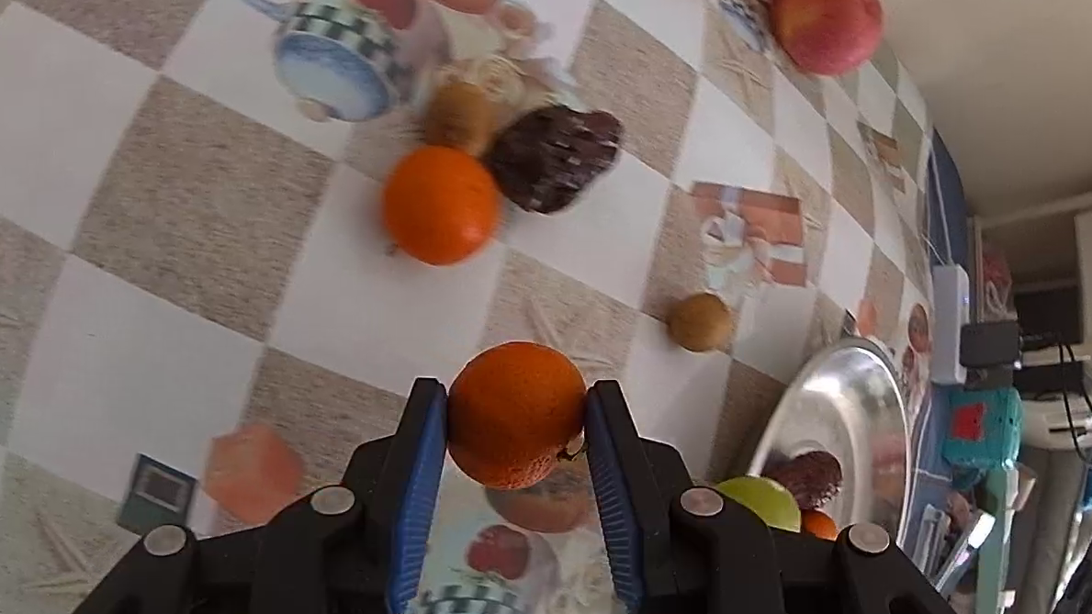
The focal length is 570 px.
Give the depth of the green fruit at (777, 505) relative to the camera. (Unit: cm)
~16.2 centimetres
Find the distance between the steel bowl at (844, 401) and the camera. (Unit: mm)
~296 millimetres
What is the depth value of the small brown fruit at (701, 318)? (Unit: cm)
~21.6 centimetres
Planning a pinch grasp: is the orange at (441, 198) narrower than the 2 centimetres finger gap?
nope
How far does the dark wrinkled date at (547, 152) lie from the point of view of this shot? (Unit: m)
~0.172 metres
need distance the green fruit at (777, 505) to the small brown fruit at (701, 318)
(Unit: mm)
~81 millimetres
